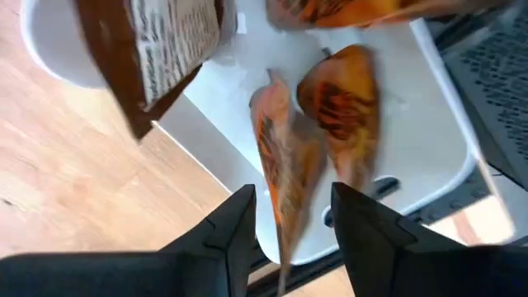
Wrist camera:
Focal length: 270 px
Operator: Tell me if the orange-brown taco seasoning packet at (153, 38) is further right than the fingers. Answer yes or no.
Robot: No
